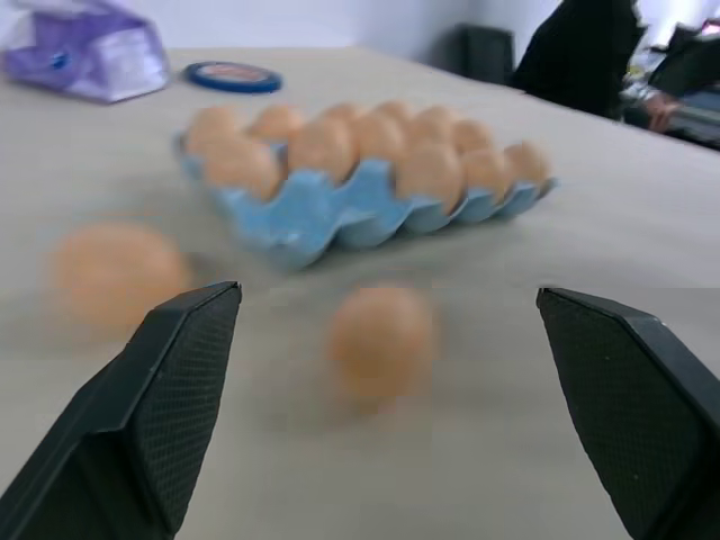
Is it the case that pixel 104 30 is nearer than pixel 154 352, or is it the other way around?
pixel 154 352

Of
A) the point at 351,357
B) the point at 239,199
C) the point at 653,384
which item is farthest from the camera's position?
the point at 239,199

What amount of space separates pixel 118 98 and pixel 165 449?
464 mm

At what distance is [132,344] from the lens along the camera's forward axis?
2.76 inches

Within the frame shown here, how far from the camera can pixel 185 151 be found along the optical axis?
272 millimetres

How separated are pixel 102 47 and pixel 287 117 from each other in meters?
0.232

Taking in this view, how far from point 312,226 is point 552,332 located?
15.0 centimetres

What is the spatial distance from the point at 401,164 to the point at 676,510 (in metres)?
0.234

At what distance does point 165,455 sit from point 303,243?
0.163 m

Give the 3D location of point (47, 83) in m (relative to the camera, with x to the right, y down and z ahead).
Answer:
(-0.293, -0.180, 0.416)

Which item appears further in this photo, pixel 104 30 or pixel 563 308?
pixel 104 30

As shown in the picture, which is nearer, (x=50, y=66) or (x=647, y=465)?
(x=647, y=465)

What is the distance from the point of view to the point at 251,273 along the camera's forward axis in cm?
24.3

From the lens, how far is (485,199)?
28.5cm

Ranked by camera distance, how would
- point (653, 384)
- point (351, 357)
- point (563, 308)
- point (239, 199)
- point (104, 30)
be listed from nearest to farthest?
point (653, 384) < point (563, 308) < point (351, 357) < point (239, 199) < point (104, 30)

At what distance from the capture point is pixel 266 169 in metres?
0.241

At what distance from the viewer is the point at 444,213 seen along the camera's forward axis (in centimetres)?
27.0

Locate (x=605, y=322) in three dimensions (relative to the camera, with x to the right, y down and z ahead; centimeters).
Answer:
(4.4, 0.9, 7.8)

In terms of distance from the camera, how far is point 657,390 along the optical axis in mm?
65

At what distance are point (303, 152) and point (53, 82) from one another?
0.315 metres

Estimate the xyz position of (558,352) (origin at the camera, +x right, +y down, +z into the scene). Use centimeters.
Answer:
(4.4, 1.7, 9.6)

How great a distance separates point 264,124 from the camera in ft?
0.944

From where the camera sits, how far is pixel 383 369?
0.493 feet
